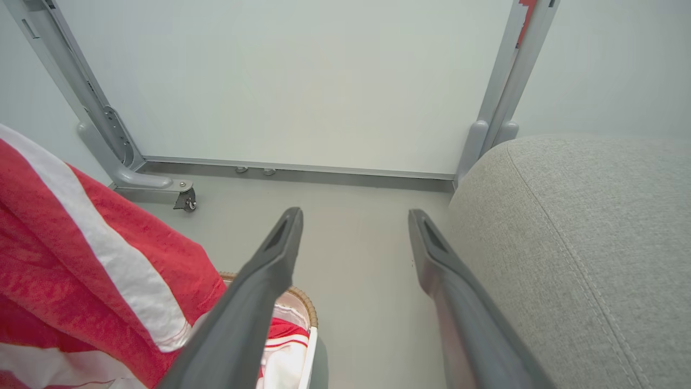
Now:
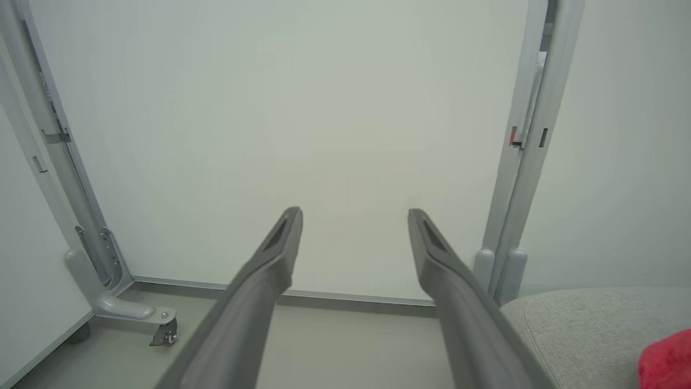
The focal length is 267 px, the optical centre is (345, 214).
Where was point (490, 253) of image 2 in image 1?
[484, 124]
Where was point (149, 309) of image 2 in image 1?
[167, 180]
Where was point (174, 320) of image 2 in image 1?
[191, 189]
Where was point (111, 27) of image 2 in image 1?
out of view
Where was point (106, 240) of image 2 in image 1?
[112, 120]
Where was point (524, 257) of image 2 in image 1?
[516, 128]
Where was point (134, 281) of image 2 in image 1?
[146, 161]
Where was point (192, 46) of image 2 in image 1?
out of view
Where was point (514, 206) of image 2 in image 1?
[516, 70]
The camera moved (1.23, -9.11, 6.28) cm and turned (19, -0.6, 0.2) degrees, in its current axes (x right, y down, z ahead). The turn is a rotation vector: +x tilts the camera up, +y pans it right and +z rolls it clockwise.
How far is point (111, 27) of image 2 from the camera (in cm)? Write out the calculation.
Same point in image 1: out of view, so can't triangulate
Depth: about 49.8 cm
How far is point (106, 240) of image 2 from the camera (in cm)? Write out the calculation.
Same point in image 1: (112, 120)
Lens distortion: too large to triangulate
Depth: about 74.6 cm
